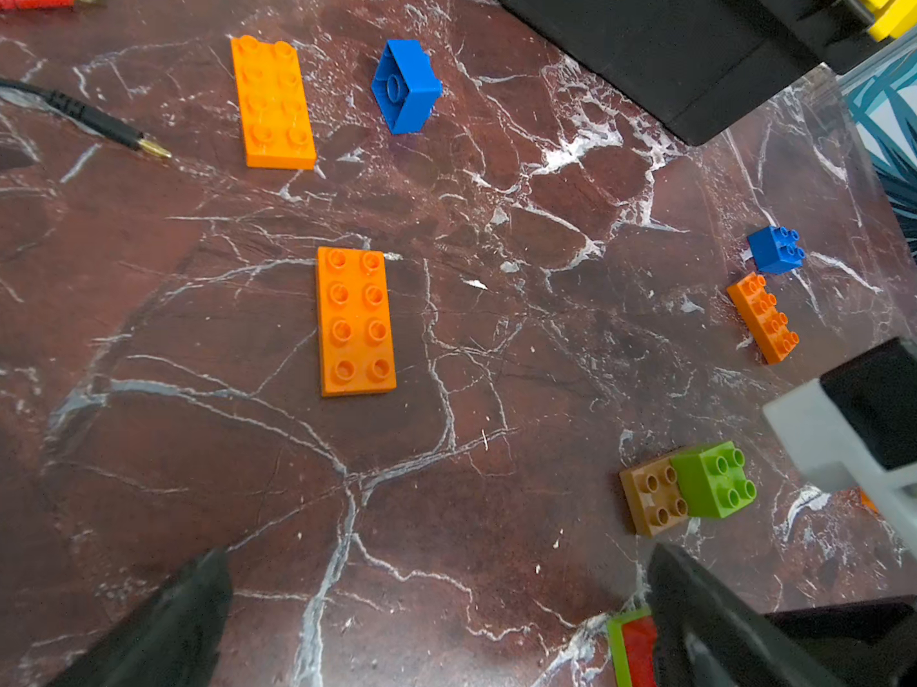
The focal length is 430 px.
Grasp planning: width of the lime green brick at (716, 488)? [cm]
around 3.7 cm
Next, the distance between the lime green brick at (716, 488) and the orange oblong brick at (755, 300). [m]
around 0.176 m
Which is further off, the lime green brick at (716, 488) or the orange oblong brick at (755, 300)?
the orange oblong brick
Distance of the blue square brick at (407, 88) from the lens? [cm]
around 23.4 cm
